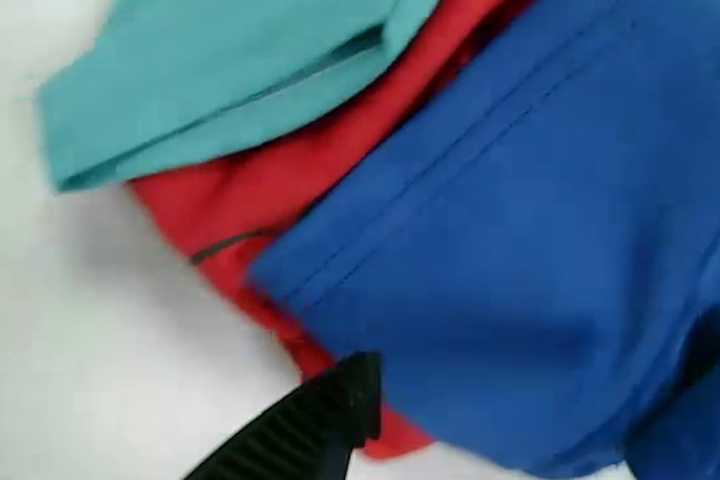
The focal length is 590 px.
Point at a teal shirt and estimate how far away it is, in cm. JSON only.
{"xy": [227, 66], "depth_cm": 19.7}
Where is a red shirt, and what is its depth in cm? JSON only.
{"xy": [253, 224], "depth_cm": 20.4}
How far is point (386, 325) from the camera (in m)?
0.20
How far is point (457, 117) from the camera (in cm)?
19.2
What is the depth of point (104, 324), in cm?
22.4
